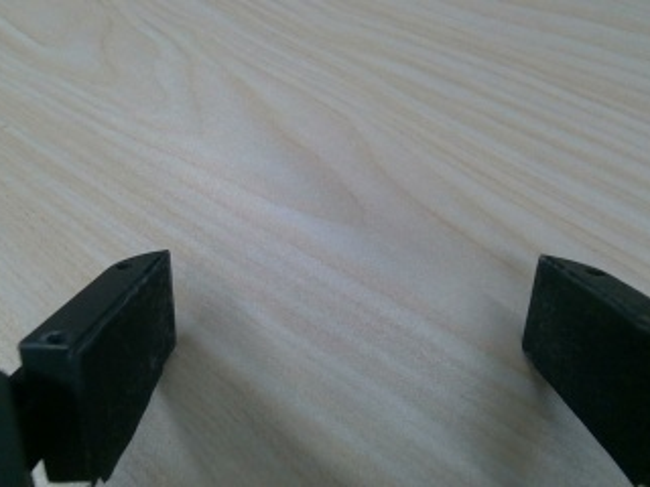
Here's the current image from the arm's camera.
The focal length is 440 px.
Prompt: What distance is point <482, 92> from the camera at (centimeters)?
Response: 14.3 cm.

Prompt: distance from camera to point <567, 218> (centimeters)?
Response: Around 12.1 cm.

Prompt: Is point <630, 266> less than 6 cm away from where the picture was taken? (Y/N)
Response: N.

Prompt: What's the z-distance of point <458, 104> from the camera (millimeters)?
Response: I'd estimate 140 mm.

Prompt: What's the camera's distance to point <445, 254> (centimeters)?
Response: 11.4 cm or so.

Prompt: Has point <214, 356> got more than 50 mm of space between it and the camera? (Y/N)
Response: Y.

